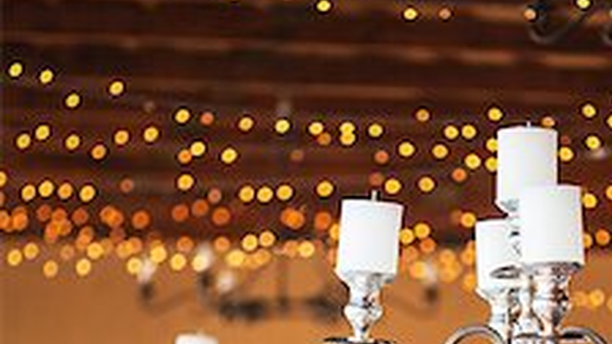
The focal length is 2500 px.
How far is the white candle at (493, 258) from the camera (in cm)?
456.6
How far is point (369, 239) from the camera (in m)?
4.328
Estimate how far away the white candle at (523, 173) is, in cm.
427.7
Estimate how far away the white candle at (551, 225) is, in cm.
400.0
